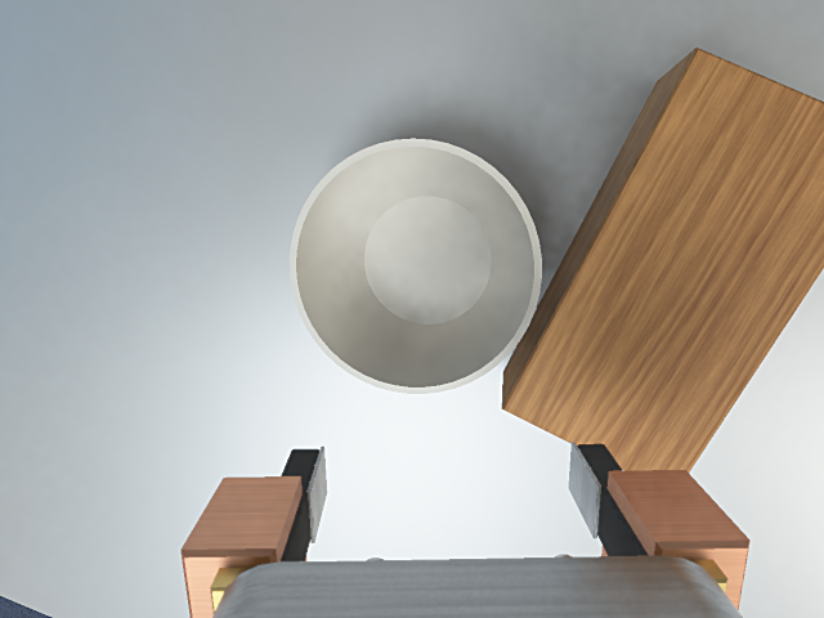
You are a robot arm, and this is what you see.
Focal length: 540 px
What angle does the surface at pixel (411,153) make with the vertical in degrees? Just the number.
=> 11
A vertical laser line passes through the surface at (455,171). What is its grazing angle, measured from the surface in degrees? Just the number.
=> 24
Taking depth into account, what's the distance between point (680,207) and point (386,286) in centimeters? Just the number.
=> 11.7
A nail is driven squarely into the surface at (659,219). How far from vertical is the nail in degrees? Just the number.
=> 0
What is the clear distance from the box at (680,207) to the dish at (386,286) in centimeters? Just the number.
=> 0.4
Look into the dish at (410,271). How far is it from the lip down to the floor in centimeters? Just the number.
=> 3.8
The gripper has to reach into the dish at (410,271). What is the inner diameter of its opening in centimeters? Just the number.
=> 8.6
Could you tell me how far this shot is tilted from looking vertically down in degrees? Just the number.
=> 14
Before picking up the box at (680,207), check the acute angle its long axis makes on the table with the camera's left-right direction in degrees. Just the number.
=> 65
